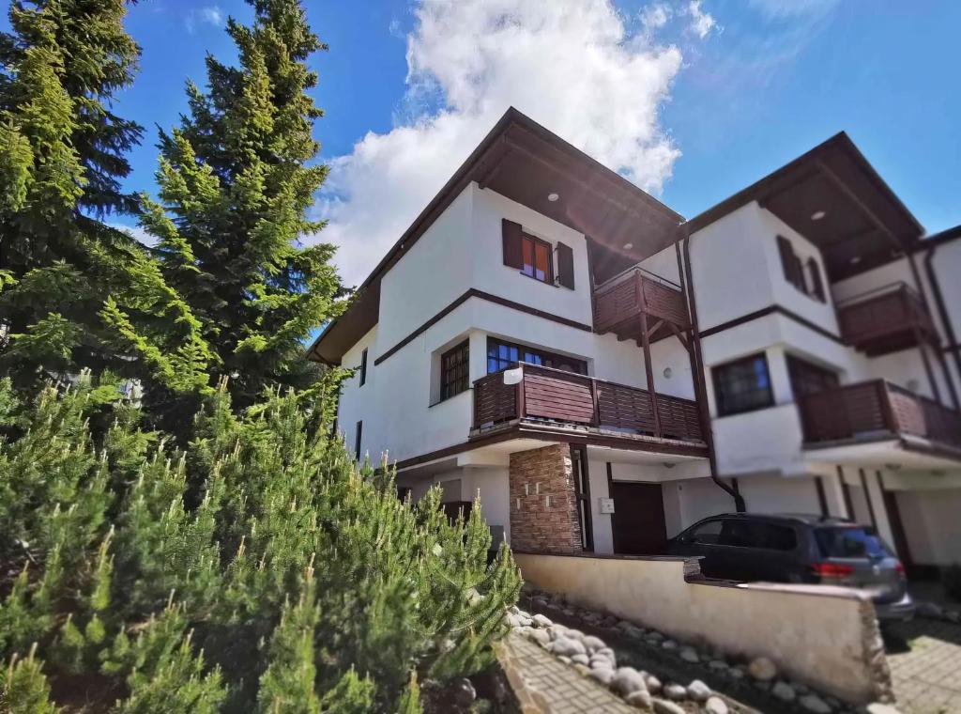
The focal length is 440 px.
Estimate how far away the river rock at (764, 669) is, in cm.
402.7
